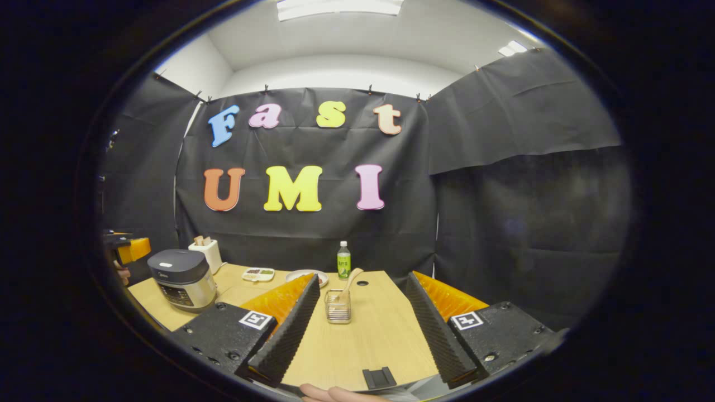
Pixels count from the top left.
- Guess how far the spot at pixel (380, 158) is from the lens. Tell me briefly.
- 107.8 centimetres from the camera.
- Tell me how far into the scene the spot at pixel (325, 268) sits, measured from the camera. Tell me briefly.
- I'd say 101.1 centimetres.
- Is it the case that the spot at pixel (261, 273) lies farther from the camera than the spot at pixel (429, 152)? Write 1 for yes and 0 for no.
- 0
- Find the depth of the spot at pixel (386, 209). Tell me briefly.
- The depth is 106.9 centimetres.
- Kindly provide the distance between the spot at pixel (429, 152) and the spot at pixel (386, 209). Tell me briefly.
- Roughly 53.7 centimetres in a straight line.
- Depth estimate for the spot at pixel (368, 127), please. Tell me briefly.
- 109.3 centimetres, roughly.
